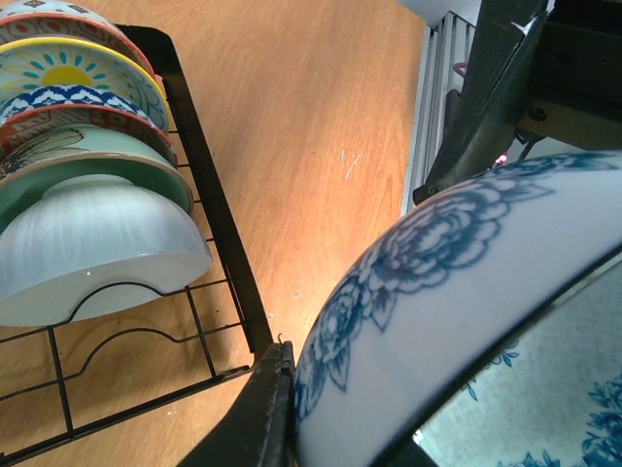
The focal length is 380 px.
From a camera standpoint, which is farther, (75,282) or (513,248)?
(75,282)

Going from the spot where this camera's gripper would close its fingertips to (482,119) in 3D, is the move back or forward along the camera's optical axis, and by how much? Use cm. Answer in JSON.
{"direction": "forward", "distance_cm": 2.6}

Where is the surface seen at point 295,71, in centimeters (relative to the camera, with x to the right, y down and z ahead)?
(-1.5, -19.4, 46.3)

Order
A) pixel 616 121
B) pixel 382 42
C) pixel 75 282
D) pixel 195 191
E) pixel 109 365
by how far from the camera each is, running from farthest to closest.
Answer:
pixel 382 42, pixel 195 191, pixel 109 365, pixel 75 282, pixel 616 121

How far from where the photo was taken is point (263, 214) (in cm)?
36.7

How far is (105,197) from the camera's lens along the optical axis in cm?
19.9

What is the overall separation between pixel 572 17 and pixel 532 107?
3.3 cm

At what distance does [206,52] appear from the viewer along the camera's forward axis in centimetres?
41.7

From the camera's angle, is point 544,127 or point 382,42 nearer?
point 544,127

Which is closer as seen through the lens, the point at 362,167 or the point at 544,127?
the point at 544,127

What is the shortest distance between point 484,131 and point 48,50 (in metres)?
0.257

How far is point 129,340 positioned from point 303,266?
16.0 centimetres

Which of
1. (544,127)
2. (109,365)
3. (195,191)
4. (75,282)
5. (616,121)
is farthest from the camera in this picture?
(195,191)

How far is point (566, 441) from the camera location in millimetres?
94

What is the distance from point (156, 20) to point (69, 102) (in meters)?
0.260

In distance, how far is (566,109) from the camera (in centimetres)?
14.7

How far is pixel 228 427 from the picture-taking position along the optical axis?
60mm

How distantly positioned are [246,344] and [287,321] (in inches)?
1.63

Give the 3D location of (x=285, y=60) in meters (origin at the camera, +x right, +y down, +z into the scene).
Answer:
(-0.028, -0.207, 0.462)

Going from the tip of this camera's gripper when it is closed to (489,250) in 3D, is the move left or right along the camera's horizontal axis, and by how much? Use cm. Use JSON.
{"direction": "right", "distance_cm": 2.4}

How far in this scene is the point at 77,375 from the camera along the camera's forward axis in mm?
246

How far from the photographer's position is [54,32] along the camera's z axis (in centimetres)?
22.6

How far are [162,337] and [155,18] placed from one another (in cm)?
33.4

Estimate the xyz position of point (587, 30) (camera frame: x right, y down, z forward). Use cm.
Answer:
(9.8, -7.0, 13.3)

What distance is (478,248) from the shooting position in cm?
5.2

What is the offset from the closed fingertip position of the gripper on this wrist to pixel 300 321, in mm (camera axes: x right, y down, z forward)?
(-7, 47, 244)

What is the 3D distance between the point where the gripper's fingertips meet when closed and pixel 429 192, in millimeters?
66
